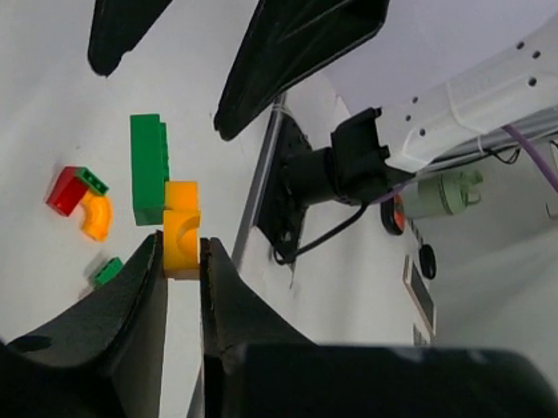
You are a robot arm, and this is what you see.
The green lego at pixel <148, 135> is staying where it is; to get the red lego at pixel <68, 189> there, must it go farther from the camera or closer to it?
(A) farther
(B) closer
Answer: B
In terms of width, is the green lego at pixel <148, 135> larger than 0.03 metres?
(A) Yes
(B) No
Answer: B
